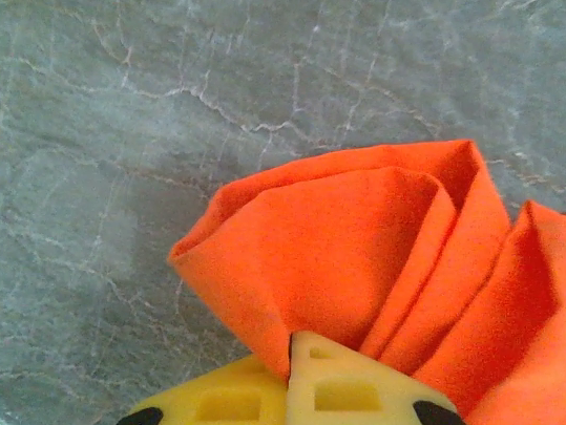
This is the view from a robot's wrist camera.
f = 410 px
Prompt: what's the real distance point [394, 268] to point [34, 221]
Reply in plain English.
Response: The straight-line distance between point [394, 268] and point [34, 221] is 92 millimeters.

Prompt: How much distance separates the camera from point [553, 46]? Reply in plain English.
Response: The scene depth at point [553, 46] is 129 millimeters.

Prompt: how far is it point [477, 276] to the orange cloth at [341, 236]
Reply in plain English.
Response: The distance from point [477, 276] to the orange cloth at [341, 236] is 41 millimeters.

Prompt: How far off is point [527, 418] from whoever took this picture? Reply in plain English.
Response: Relative to the camera, point [527, 418] sits at a depth of 109 millimeters.

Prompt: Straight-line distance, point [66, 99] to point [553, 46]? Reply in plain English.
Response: As the crow flies, point [66, 99] to point [553, 46] is 144 millimeters.

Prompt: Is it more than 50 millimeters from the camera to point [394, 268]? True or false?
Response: true

